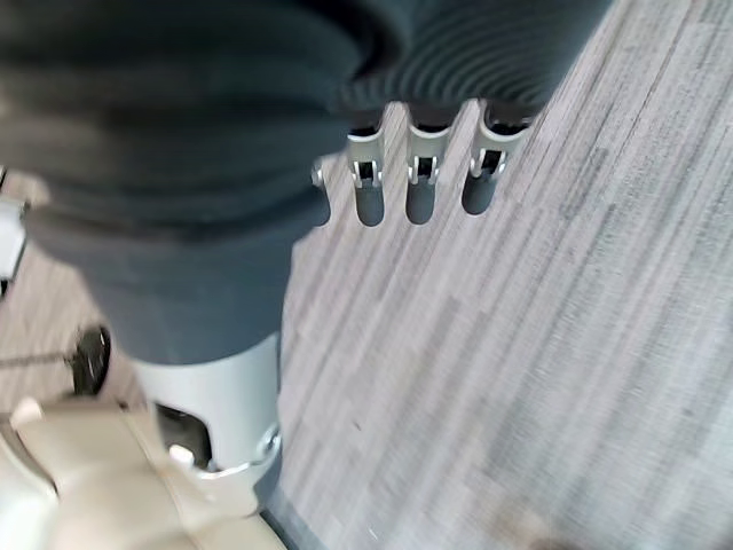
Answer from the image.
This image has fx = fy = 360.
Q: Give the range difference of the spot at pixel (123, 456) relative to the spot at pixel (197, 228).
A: 82 centimetres
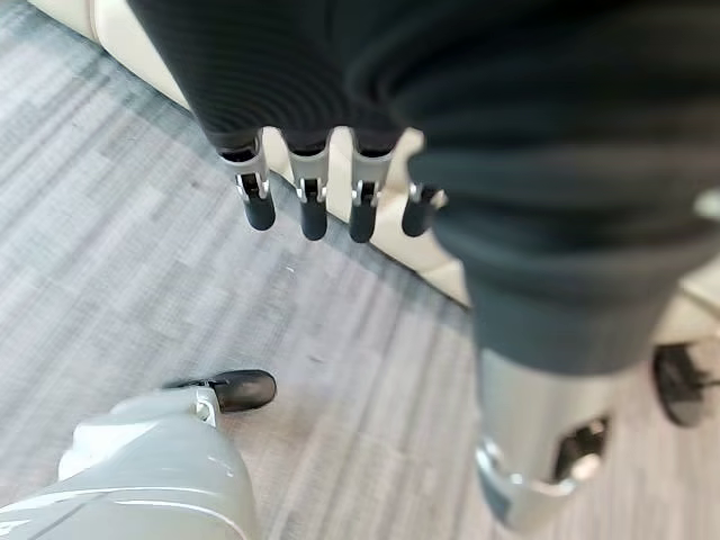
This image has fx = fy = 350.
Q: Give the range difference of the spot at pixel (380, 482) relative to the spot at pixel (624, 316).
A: 63 centimetres
